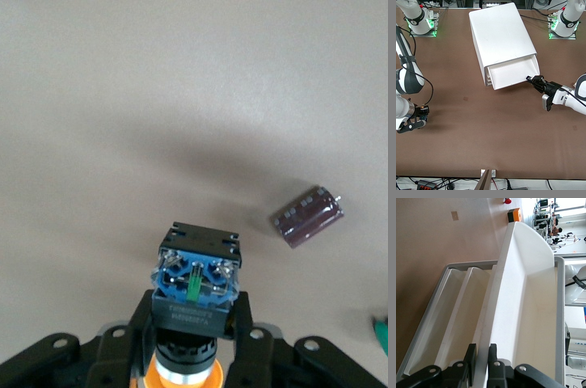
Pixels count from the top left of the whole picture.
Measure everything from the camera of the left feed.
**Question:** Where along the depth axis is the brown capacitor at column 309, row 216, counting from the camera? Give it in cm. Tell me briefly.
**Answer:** Along the camera's viewing axis, the brown capacitor at column 309, row 216 is 25.0 centimetres out.

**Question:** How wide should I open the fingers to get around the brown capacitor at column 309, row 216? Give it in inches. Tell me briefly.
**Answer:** The true width of the brown capacitor at column 309, row 216 is 1.4 inches.

